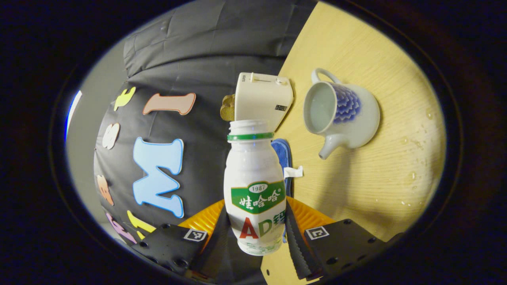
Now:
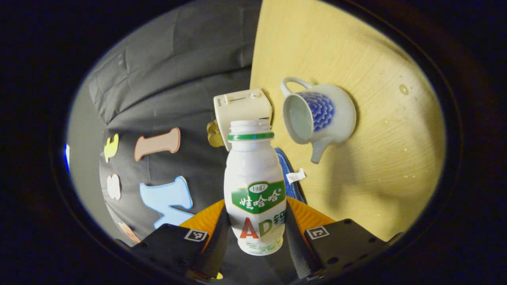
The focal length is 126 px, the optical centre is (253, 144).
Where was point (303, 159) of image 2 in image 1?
[306, 157]
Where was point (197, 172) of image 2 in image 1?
[197, 139]
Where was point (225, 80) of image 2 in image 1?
[256, 63]
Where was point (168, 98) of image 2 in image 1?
[195, 63]
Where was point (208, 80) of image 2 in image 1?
[240, 57]
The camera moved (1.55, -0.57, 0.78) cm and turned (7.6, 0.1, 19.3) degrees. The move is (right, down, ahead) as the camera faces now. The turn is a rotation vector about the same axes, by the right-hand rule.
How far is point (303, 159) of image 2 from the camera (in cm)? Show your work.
In image 1: (306, 157)
Lens distortion: small
Without the rotation = (306, 157) rotated by (-7.6, -0.1, -19.3) degrees = (311, 155)
Disparity in x = 311 - 303 = 8 px, too small to triangulate
Depth: about 24.9 cm
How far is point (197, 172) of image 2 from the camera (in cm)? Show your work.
In image 1: (197, 139)
Lens distortion: too large to triangulate
Depth: about 42.4 cm
